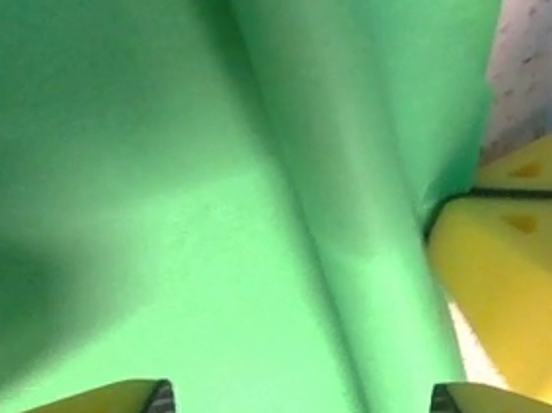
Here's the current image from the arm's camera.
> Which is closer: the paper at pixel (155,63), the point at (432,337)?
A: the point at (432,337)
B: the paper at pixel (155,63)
B
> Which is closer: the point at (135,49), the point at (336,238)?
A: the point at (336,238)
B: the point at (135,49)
B
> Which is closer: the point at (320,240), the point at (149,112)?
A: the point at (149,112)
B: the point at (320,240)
A
